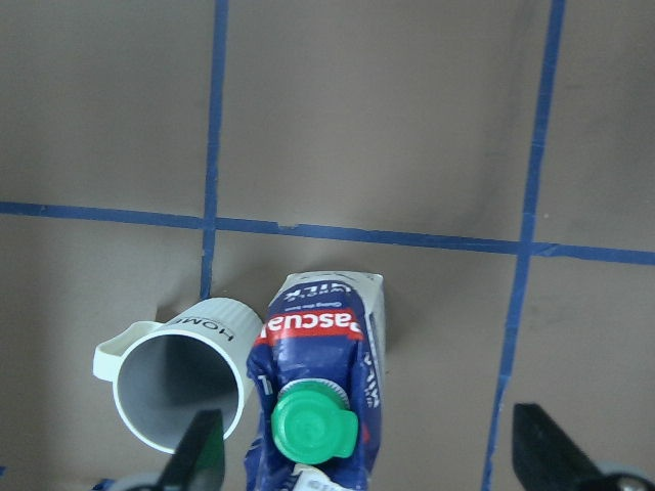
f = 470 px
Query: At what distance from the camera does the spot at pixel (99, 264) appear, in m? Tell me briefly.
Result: The distance from the camera to the spot at pixel (99, 264) is 0.387 meters.
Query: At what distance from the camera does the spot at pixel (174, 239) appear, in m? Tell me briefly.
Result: The distance from the camera to the spot at pixel (174, 239) is 0.379 meters.
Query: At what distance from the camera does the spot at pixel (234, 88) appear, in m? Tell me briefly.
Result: The distance from the camera to the spot at pixel (234, 88) is 0.359 meters.
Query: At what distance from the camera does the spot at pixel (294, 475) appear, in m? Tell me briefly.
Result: The distance from the camera to the spot at pixel (294, 475) is 0.194 meters.
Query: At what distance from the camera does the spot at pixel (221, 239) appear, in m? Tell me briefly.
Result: The distance from the camera to the spot at pixel (221, 239) is 0.376 meters.
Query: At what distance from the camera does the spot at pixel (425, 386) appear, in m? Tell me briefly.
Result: The distance from the camera to the spot at pixel (425, 386) is 0.380 meters.
